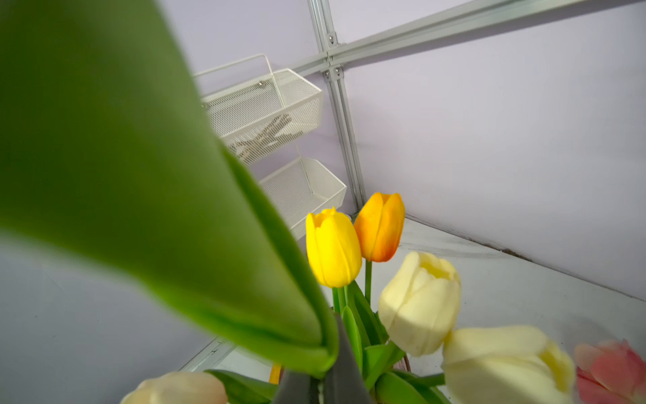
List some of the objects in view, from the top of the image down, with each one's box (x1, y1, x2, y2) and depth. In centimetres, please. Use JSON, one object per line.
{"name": "white mesh basket", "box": [194, 54, 322, 164], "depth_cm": 36.1}
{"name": "white mesh basket", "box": [260, 158, 347, 239], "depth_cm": 54.5}
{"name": "yellow tulip", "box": [354, 192, 405, 262], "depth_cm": 14.1}
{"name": "yellow tulip", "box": [306, 208, 362, 288], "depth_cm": 13.3}
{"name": "yellow tulip", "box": [379, 251, 461, 356], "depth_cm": 10.6}
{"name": "yellow tulip", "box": [442, 326, 575, 404], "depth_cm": 7.9}
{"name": "white tulip", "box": [121, 372, 228, 404], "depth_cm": 10.6}

